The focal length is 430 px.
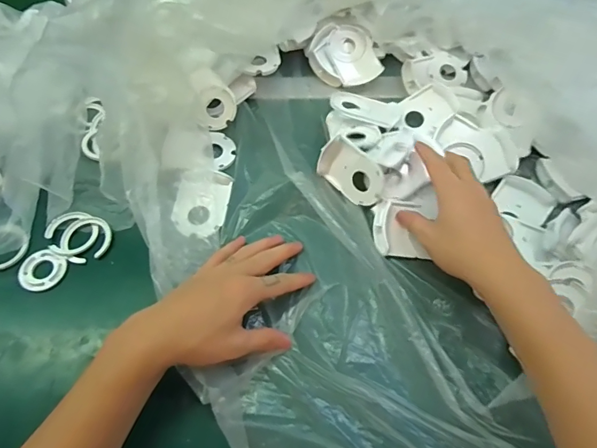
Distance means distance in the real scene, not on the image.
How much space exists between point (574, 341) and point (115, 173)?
418 millimetres

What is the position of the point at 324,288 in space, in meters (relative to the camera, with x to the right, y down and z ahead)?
(0.025, 0.063, 0.419)

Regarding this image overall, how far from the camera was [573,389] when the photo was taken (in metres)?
0.293

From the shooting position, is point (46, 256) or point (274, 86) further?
point (274, 86)

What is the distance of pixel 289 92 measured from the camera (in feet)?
1.850

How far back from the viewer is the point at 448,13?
573mm

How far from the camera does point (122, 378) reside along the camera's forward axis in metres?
0.306

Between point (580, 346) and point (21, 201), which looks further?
point (21, 201)

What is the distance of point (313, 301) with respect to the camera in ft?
1.358

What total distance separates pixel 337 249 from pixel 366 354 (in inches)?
4.19

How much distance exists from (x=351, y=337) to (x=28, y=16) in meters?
0.575

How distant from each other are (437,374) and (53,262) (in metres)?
0.380

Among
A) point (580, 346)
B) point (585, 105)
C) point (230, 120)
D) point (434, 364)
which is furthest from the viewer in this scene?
point (230, 120)

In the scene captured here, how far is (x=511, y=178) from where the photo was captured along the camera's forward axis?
19.21 inches

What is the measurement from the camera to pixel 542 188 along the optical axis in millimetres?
483

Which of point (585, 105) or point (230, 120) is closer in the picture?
point (585, 105)

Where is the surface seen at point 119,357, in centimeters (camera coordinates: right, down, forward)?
(-12.9, 9.6, 30.8)

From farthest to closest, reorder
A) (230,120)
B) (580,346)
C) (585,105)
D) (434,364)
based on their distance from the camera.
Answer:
(230,120) → (585,105) → (434,364) → (580,346)

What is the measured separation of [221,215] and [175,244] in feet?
0.192

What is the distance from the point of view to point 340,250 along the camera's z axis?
17.36 inches

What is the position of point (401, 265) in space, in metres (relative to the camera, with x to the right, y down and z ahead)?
(0.106, 0.043, 0.447)

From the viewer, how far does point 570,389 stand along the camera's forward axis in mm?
295

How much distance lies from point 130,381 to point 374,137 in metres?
0.349
